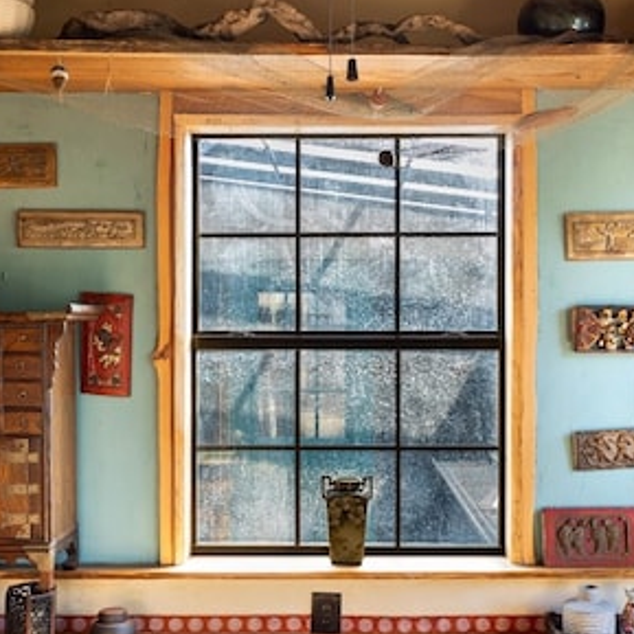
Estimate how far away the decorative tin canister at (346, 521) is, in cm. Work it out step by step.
Endpoints: (347, 474), (347, 567)
Physical size ~ 30.1 cm
Size in pixels = 567 - 474 = 93 px
Focal length ~ 860 px
Depth = focal length * physical size / size in pixels = 860 * 30.1 / 93 = 278.3 cm
